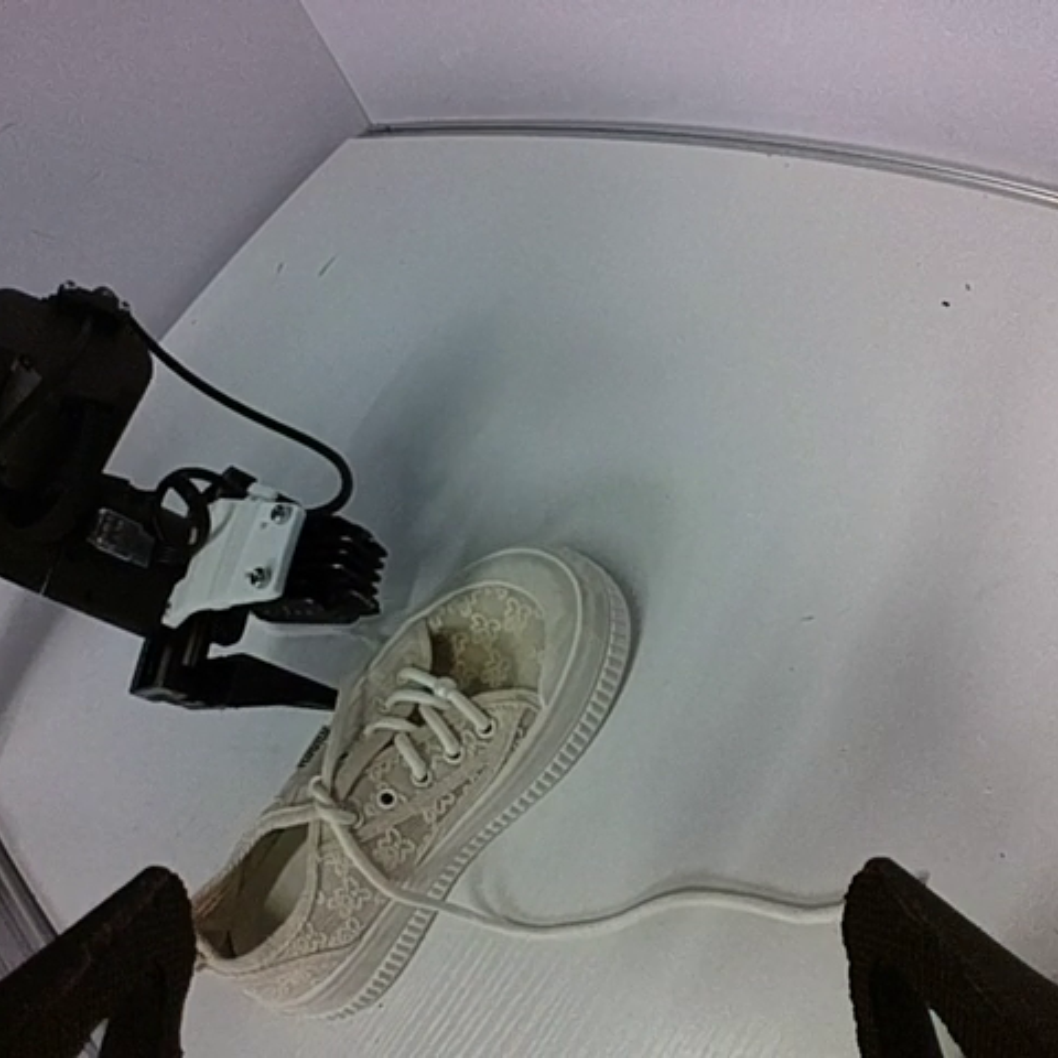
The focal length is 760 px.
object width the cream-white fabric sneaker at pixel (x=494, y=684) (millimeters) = 86
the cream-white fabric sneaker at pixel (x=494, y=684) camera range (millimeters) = 320
